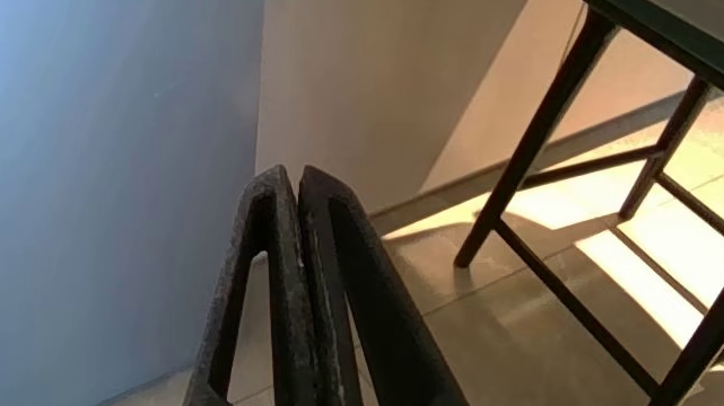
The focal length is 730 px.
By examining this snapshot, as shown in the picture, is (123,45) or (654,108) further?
(654,108)

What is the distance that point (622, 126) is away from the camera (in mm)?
1649

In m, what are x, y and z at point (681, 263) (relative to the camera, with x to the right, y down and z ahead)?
(0.568, 0.111, 1.438)

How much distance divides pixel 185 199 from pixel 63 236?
148mm

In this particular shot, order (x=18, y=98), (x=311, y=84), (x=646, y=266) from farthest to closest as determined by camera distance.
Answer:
1. (x=646, y=266)
2. (x=311, y=84)
3. (x=18, y=98)

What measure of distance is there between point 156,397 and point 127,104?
521 millimetres

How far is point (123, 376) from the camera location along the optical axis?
985 mm

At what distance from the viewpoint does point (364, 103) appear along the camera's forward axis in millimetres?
1070

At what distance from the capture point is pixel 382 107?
1.105m

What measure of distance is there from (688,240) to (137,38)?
117.3 cm

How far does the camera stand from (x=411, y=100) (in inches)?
44.74

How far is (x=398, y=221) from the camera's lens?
1363 millimetres

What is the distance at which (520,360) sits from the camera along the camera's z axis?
3.989 ft

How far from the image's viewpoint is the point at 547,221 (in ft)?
4.763

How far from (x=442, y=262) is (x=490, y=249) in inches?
3.97

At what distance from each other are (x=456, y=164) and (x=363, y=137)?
10.67 inches

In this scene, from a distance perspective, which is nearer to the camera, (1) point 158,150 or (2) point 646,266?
(1) point 158,150

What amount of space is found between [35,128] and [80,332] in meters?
0.324

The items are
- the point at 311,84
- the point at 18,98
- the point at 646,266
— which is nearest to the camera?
the point at 18,98

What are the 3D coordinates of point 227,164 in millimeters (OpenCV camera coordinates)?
(-158, -45, 848)

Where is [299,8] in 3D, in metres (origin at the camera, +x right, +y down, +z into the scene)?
(-0.075, -0.230, 0.870)

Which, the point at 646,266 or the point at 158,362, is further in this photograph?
the point at 646,266

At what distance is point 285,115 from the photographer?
3.215 ft
